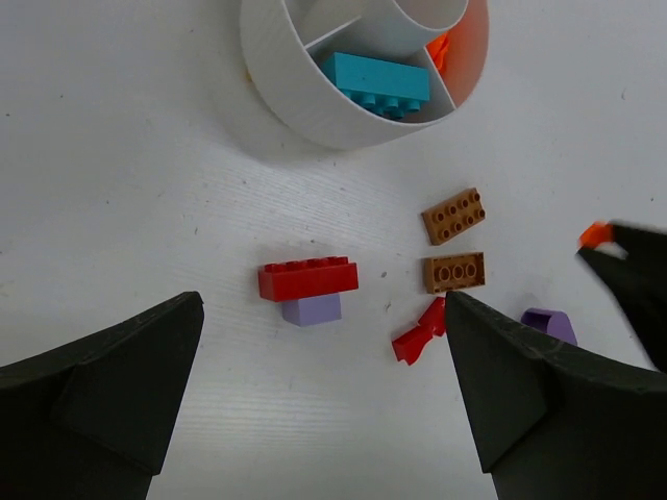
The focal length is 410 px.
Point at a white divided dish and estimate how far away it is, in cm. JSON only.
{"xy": [288, 78], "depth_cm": 22.7}
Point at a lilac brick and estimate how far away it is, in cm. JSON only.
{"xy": [309, 311], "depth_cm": 27.7}
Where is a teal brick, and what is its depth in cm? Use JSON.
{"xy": [392, 89], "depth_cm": 23.3}
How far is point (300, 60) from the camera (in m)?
0.208
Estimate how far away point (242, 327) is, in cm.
28.5
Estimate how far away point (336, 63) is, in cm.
21.5
